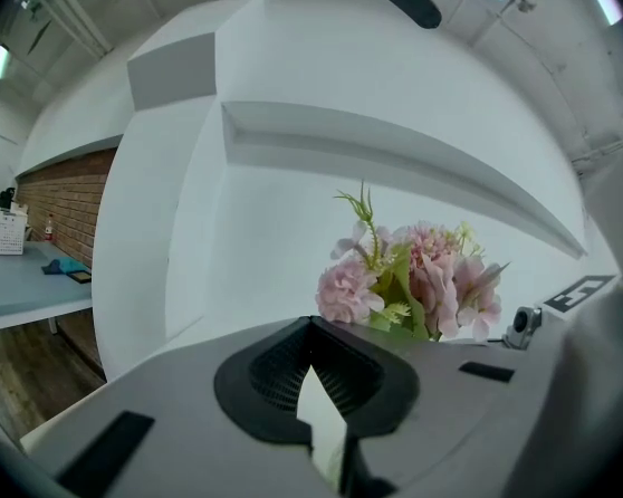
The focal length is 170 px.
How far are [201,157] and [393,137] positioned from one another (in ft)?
2.023

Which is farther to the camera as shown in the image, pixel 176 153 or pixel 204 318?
pixel 204 318

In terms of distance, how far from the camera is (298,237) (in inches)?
21.62

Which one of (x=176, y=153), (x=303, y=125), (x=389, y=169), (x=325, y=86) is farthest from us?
(x=389, y=169)

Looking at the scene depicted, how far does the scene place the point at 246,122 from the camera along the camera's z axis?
48.0 cm

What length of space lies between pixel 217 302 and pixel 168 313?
0.188 meters

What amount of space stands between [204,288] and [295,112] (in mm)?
650

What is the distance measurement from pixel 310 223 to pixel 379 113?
41.8 cm

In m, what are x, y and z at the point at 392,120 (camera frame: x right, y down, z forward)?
(0.254, -0.393, 0.409)

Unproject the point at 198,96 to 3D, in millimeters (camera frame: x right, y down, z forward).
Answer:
(-354, -474, 343)

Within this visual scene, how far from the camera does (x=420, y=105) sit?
41.7 cm

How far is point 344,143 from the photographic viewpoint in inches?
22.17

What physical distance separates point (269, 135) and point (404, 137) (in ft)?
1.600

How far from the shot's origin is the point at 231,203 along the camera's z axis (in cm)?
53.2

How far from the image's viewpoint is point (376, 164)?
574mm

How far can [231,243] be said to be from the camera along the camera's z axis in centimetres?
53.0

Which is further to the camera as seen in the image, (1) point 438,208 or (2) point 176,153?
(1) point 438,208

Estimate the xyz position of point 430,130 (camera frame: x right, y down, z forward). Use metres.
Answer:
(0.401, -0.388, 0.418)

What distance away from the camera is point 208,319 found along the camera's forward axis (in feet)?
1.682

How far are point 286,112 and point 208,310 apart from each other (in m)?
0.712

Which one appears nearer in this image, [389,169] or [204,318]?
[204,318]

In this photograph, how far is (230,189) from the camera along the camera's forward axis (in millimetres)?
532

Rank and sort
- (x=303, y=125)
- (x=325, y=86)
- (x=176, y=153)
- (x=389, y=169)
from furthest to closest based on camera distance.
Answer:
1. (x=389, y=169)
2. (x=303, y=125)
3. (x=325, y=86)
4. (x=176, y=153)
